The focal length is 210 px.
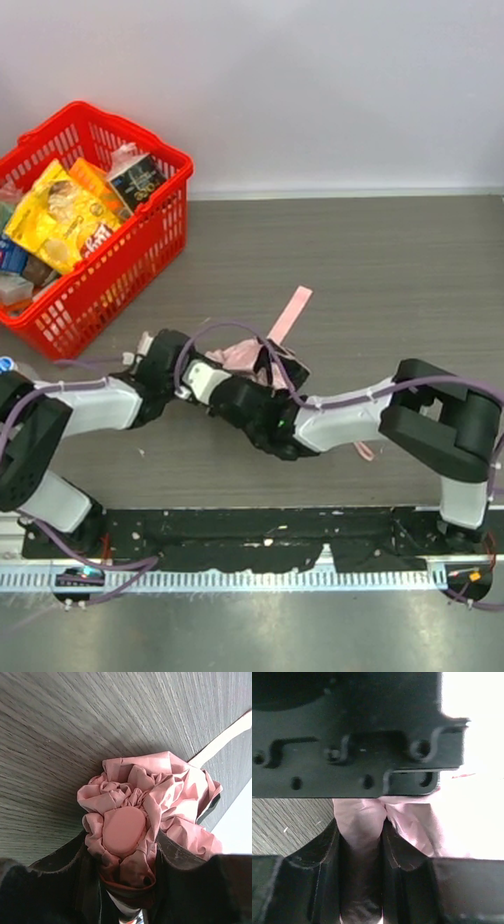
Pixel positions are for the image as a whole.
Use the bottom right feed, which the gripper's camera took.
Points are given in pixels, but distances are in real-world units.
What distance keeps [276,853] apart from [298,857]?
0.214ft

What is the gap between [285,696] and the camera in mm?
42

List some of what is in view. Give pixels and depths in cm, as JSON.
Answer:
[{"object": "black machined plate", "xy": [329, 771], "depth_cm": 5.2}]

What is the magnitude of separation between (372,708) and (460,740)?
21 mm

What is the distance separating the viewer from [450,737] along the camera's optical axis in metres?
0.048

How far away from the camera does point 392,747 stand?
5.0cm

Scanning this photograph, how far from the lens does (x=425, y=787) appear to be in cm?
6.2

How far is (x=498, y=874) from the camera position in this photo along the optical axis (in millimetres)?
34

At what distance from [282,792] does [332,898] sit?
47mm

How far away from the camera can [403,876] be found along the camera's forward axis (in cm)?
4.9

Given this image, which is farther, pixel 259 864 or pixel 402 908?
pixel 402 908

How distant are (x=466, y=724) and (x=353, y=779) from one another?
1.11 inches

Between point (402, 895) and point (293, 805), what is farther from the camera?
point (293, 805)

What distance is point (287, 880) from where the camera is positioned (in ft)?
0.138

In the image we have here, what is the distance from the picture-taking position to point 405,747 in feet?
0.158

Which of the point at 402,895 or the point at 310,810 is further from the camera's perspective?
the point at 310,810

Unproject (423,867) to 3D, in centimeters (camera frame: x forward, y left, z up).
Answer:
(4.1, -0.9, -1.4)

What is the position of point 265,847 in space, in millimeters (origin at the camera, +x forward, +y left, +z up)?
(124, 70, -31)
